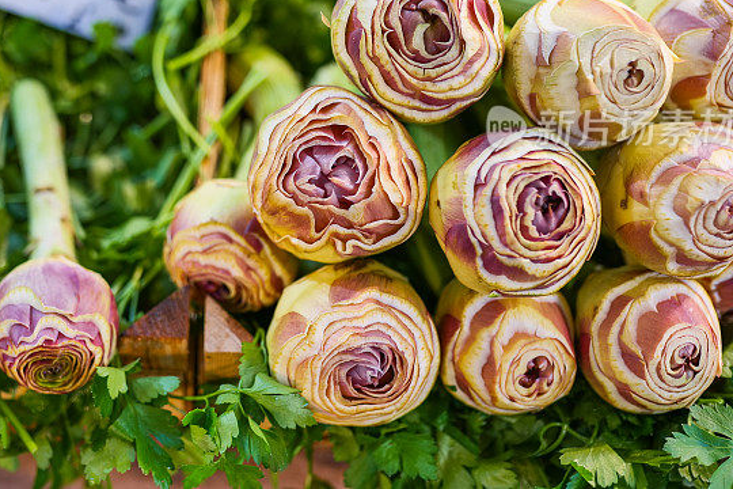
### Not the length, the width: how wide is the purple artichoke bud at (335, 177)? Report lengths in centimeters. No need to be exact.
9 cm

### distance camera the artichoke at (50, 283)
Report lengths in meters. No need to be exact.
0.56 m

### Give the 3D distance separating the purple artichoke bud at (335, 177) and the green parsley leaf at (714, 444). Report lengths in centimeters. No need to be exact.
24 cm

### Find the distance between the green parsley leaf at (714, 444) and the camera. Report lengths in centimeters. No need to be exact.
51 cm

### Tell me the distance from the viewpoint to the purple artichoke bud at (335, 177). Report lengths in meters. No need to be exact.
0.50 m

